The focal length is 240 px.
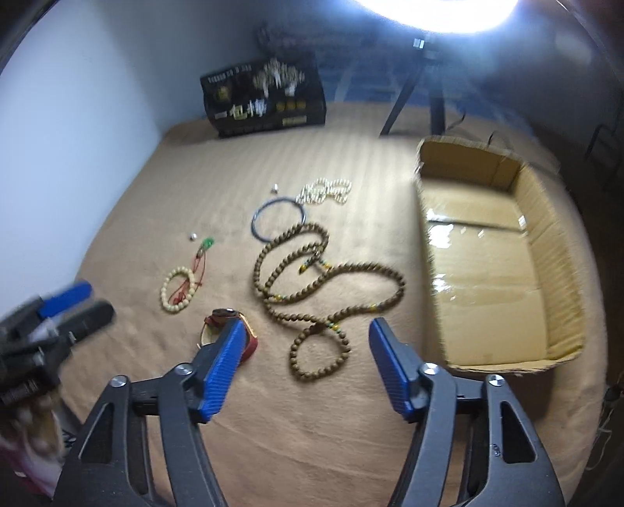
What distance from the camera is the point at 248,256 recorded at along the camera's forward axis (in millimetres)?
284

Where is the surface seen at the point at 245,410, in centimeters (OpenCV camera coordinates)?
(-6.0, 14.7, 19.5)

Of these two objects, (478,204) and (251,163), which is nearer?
(478,204)

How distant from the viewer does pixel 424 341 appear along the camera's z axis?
7.70 inches

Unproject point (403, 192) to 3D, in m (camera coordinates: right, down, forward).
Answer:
(0.126, -0.088, 0.289)

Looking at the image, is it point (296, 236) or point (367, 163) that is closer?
point (296, 236)

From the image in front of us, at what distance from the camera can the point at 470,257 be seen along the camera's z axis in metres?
0.220

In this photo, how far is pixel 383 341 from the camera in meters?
0.091

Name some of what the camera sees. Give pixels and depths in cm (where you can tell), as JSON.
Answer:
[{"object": "pale pearl strand", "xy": [323, 191]}, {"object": "cream bead bracelet", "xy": [178, 291]}, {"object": "long brown bead strand", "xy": [332, 273]}, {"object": "dark printed box", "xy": [265, 99], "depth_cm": 37.5}, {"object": "open cardboard box", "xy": [562, 242]}, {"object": "thin dark bangle", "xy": [278, 218]}]

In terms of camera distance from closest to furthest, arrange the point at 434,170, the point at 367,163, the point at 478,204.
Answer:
the point at 478,204, the point at 434,170, the point at 367,163

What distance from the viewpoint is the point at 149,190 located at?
1.382 ft

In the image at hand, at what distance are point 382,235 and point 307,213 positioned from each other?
9.8cm

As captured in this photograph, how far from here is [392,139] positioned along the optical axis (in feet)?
1.157

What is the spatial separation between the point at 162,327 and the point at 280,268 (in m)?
0.173

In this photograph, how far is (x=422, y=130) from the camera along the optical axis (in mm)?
356

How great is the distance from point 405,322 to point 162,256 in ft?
1.097

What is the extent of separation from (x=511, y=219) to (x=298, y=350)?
1.011 ft

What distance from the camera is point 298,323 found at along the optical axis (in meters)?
0.231
